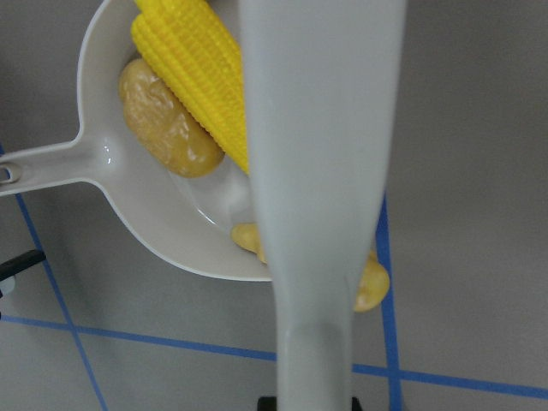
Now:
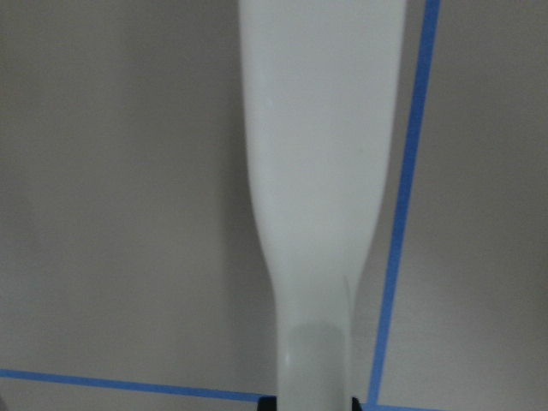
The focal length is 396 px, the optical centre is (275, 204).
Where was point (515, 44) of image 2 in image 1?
out of view
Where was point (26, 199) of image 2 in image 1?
[495, 147]
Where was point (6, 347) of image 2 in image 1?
[422, 347]
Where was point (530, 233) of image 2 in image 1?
out of view
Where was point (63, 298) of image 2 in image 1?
[528, 284]
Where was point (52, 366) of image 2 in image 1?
[488, 374]
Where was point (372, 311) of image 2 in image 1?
out of view
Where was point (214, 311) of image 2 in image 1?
out of view
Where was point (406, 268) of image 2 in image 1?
out of view
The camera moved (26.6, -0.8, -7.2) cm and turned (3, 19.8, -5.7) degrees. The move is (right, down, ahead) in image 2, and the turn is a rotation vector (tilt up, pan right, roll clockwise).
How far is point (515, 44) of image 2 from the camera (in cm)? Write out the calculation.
Same point in image 1: out of view, so can't triangulate
Estimated depth ≈ 27.9 cm
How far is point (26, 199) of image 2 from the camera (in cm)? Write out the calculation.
Same point in image 1: (495, 147)
Lens distortion: small
Without the rotation = (495, 147) rotated by (-3, -19.8, 5.7) degrees = (342, 187)
Disparity in x = 342 − 26 = 316 px
Pixels from centre = 342 − 275 = 67 px
Depth = (focal length × move right − pixels from centre × move ahead) / disparity = (396 × 26.6 − 67 × (-7.2)) / 316 = (10533.6 − (-482.4)) / 316 = 11016 / 316 = 34.9 cm
